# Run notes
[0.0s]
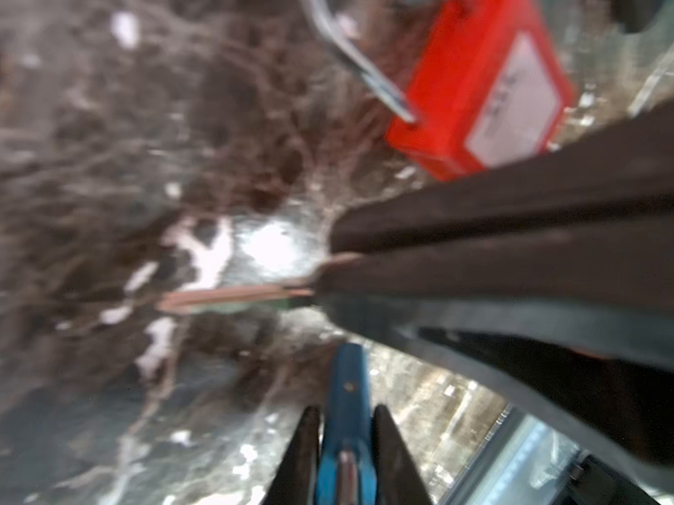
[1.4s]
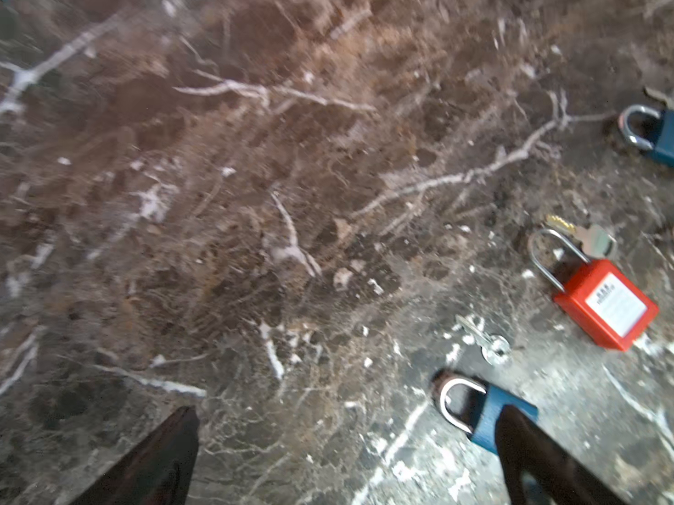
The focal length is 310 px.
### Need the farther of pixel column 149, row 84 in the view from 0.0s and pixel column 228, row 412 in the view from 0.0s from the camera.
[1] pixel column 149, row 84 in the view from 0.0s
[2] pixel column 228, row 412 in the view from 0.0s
2

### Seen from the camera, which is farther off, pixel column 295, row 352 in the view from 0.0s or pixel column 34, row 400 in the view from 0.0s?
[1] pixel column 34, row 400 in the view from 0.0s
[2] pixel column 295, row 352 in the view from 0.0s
2

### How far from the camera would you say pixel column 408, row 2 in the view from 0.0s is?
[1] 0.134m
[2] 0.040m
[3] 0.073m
3

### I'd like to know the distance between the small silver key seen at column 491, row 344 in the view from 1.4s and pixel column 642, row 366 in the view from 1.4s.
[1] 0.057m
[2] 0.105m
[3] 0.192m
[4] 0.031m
2

